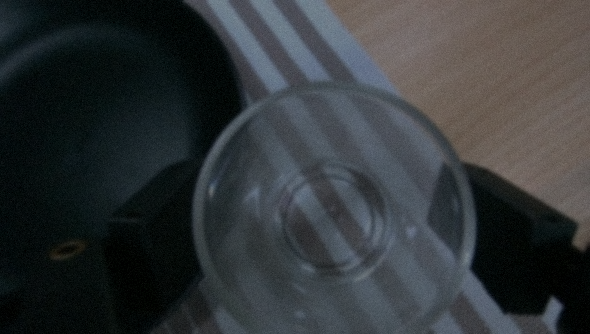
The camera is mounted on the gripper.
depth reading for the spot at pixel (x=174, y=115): 17.6 cm
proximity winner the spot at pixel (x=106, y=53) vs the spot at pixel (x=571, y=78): the spot at pixel (x=571, y=78)
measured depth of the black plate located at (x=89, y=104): 18.6 cm
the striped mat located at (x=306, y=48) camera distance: 18.3 cm
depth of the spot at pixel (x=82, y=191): 17.6 cm
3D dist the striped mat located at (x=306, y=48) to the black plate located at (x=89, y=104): 13.9 cm
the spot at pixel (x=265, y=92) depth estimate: 18.0 cm
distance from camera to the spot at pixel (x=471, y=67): 17.1 cm
